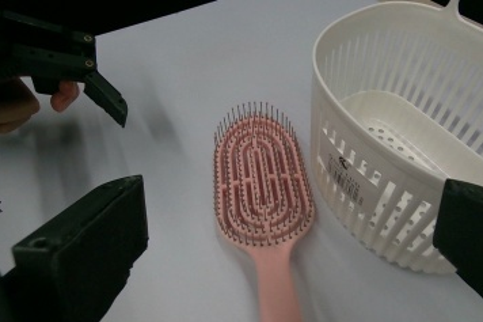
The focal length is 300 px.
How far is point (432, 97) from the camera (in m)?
0.22
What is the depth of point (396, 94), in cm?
24.3
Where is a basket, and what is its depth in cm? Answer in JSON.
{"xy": [429, 113], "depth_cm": 22.5}
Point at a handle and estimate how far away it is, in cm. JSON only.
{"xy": [278, 307], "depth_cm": 16.1}
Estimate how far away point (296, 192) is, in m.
0.22
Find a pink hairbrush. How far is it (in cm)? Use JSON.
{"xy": [263, 196], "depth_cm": 21.7}
